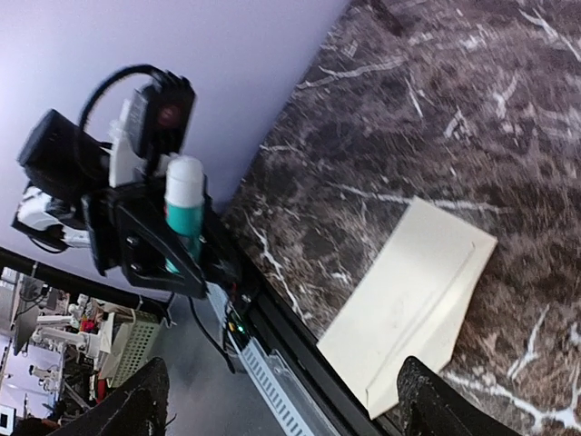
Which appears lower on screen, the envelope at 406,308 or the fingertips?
the fingertips
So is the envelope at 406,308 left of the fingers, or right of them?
right
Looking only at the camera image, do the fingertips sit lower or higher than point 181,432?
higher
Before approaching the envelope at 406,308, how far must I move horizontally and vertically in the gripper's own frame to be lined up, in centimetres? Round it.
13 centimetres right / 12 centimetres down
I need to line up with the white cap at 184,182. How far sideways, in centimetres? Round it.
6 centimetres left
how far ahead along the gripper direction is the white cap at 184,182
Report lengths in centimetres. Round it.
approx. 10 centimetres
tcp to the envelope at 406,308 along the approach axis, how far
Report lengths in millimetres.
approx. 166 millimetres
